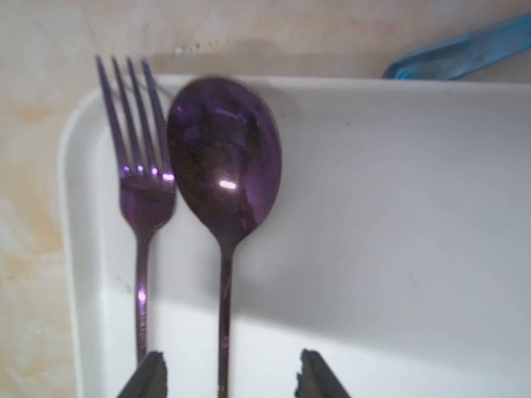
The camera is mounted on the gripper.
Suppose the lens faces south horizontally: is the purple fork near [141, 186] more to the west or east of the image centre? east
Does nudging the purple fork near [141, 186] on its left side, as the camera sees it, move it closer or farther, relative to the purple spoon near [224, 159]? closer
